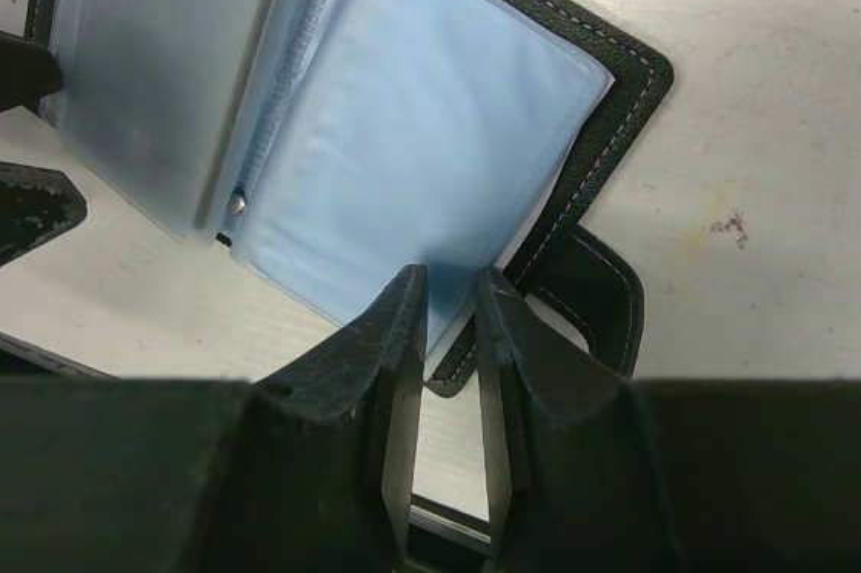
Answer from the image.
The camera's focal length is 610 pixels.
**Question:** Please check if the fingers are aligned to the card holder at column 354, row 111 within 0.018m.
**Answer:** No.

